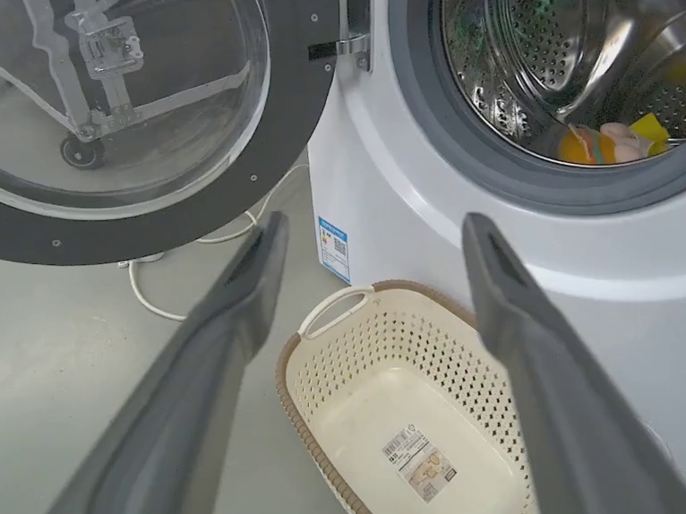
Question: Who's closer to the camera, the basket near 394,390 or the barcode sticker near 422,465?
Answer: The barcode sticker

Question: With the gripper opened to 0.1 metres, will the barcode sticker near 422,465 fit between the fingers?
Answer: Yes

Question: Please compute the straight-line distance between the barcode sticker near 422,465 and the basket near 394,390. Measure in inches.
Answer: 4.1 inches

